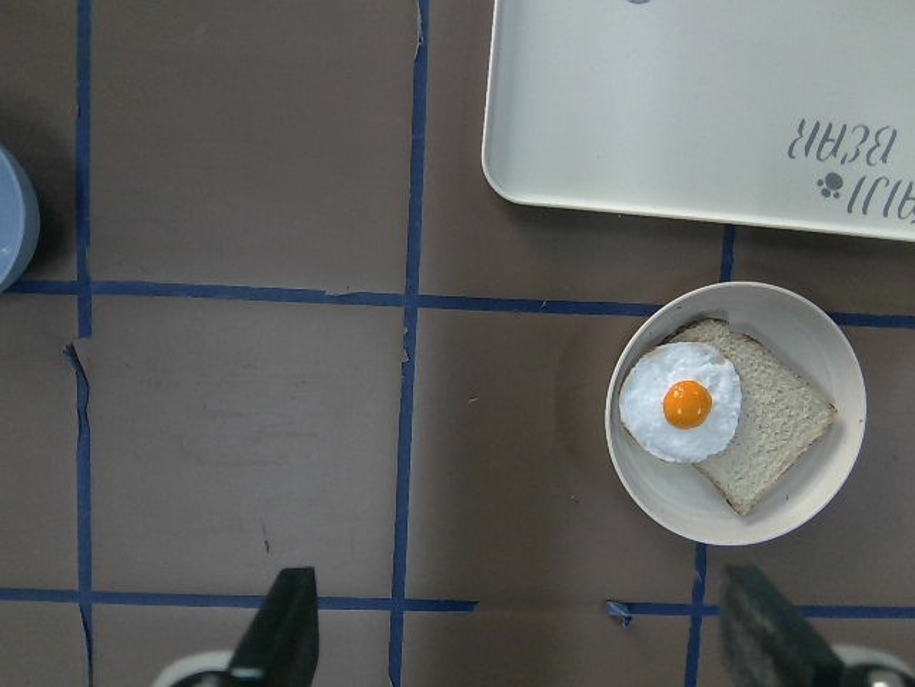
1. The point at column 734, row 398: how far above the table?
roughly 2.7 cm
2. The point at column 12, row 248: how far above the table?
roughly 2.7 cm
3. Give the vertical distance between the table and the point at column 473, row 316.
roughly 0.0 cm
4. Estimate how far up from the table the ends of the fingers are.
roughly 35.0 cm
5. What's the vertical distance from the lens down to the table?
roughly 50.4 cm
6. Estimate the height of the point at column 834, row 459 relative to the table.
roughly 1.8 cm
